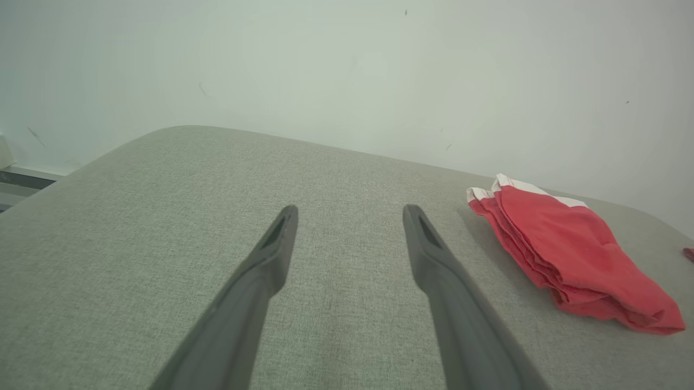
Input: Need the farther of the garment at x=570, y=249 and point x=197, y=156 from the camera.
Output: Point x=197, y=156
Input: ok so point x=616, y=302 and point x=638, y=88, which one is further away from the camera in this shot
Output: Point x=638, y=88
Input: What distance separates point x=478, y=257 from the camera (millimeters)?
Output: 275 millimetres
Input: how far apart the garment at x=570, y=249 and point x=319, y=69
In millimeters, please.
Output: 537 millimetres
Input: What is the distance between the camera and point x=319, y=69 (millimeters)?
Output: 562 millimetres
